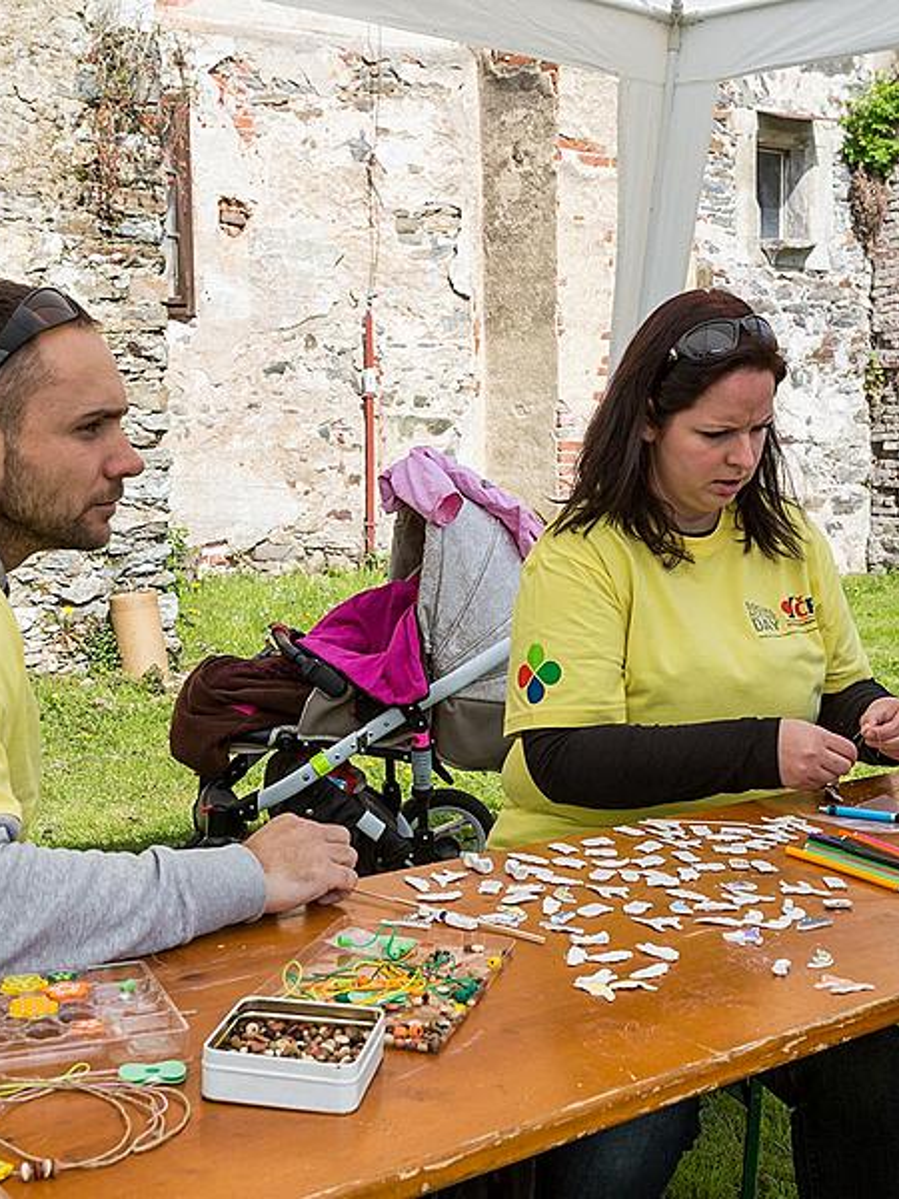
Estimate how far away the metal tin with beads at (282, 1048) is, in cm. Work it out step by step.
Endpoints: (202, 1047), (380, 1065)
Physical span: about 18.3 cm
Apparent span = sqrt((380 - 202)^2 + (1065 - 1047)^2) = 179 px
Focal length: about 1540 px
Depth = focal length * physical span / apparent span = 1540 * 18.3 / 179 = 157.4 cm
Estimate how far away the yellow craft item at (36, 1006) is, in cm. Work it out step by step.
Endpoints: (7, 1011), (59, 1003)
Physical span: about 6.0 cm
Apparent span = sqrt((59 - 7)^2 + (1011 - 1003)^2) = 53 px
Depth = focal length * physical span / apparent span = 1540 * 6.0 / 53 = 174.3 cm
